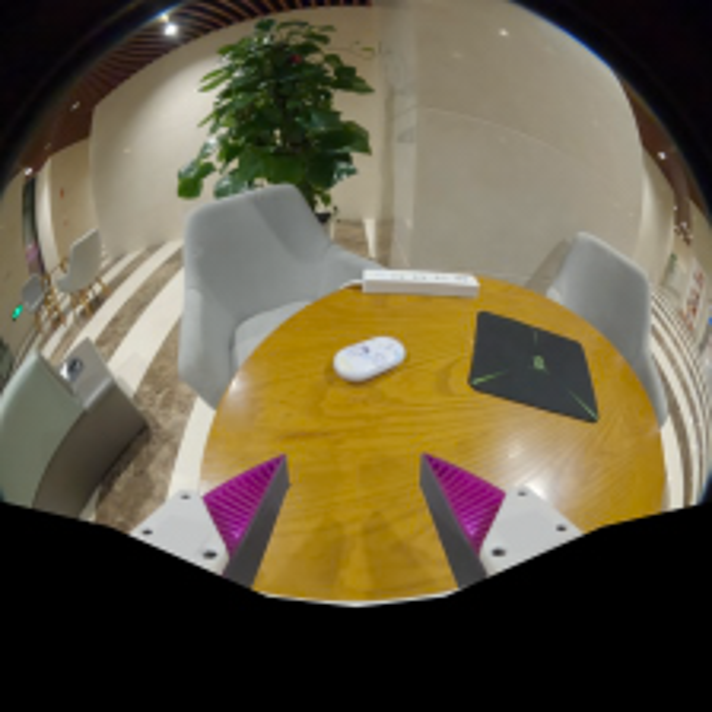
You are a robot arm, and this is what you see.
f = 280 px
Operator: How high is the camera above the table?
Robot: It's 28.5cm up.
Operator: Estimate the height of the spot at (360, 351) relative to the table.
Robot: Its height is 2.4cm.
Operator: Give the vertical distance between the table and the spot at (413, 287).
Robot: It's 1.5cm up.
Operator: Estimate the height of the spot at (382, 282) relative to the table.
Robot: It's 2.4cm up.
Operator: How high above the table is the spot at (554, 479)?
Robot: It's 0.0cm up.
